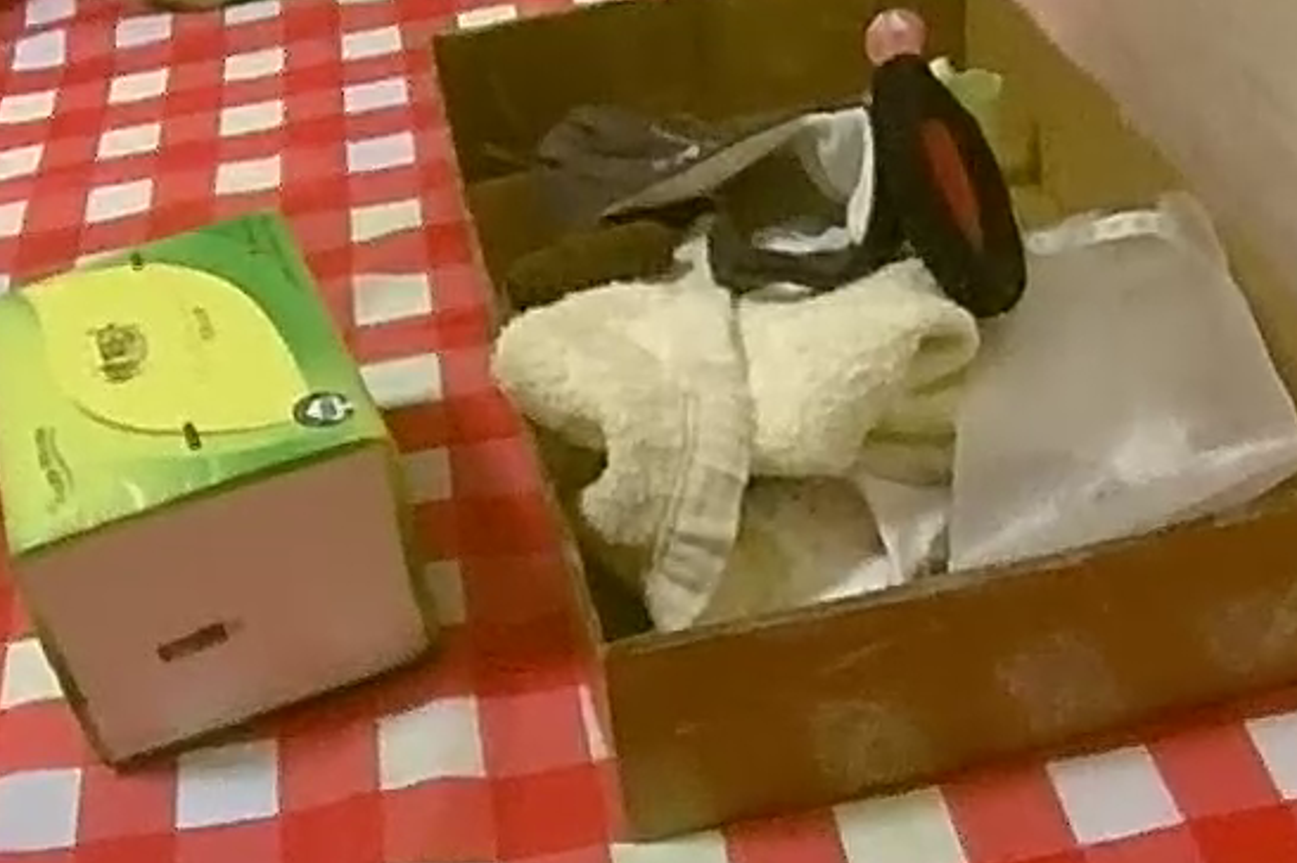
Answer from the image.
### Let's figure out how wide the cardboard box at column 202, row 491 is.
3.8 in

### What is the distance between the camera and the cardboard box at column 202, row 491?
16.5 in

